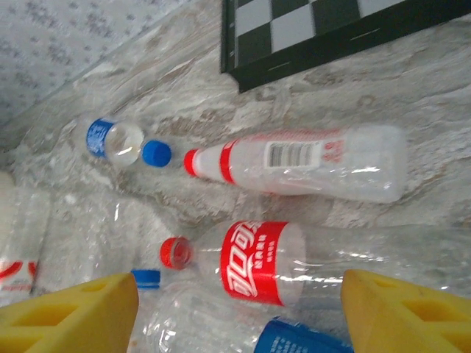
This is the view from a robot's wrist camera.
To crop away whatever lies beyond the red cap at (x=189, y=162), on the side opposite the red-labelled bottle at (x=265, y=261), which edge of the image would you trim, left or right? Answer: left
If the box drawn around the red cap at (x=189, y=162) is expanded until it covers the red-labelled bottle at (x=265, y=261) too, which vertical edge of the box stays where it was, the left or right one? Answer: left
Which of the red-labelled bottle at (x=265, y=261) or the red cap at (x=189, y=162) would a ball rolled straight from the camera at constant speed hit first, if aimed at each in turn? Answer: the red-labelled bottle
